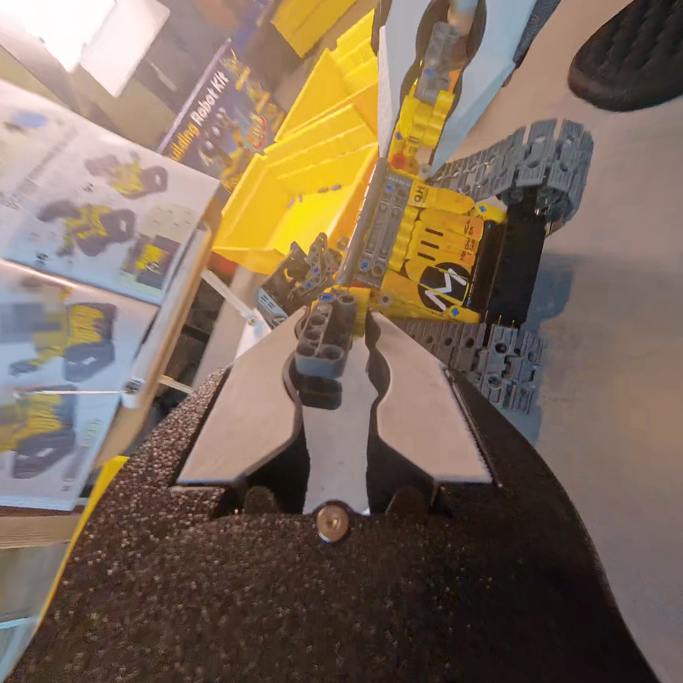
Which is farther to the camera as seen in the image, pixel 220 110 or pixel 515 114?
pixel 220 110

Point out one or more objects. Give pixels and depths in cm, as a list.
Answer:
- box (225, 122): 55.6 cm
- table (628, 332): 18.3 cm
- beam (325, 343): 9.9 cm
- toy digger (436, 255): 16.3 cm

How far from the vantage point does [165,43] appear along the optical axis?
504 mm

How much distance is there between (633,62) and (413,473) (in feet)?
1.240

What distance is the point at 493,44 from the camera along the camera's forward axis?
5.79 inches

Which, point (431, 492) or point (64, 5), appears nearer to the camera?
point (431, 492)

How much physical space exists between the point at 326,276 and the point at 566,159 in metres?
0.145

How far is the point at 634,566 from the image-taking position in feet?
0.474

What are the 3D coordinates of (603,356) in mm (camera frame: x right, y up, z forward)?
(170, -10, 186)

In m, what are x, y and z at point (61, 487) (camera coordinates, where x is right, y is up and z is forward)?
(-0.221, -0.115, 0.226)

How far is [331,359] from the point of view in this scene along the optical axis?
0.097 m

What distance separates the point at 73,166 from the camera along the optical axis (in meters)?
0.295

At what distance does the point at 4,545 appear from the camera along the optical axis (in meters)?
1.603

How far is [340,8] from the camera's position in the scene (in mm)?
713

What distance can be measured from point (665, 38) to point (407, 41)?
241mm

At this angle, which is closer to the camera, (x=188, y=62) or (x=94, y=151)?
(x=94, y=151)

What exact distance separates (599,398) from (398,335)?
15.8 centimetres

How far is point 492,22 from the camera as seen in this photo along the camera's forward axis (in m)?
0.144
